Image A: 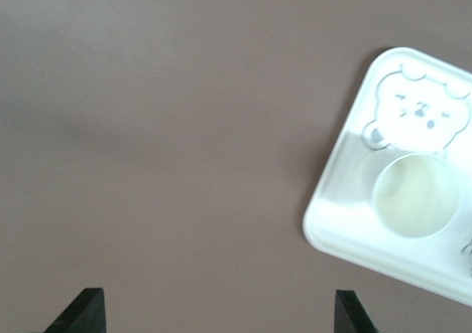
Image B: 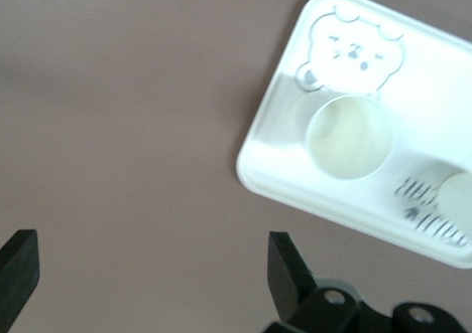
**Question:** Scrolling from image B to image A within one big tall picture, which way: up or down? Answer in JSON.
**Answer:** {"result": "up"}

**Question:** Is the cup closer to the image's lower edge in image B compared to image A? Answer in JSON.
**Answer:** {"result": "no"}

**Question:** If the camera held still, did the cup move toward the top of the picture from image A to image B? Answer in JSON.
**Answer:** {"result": "yes"}

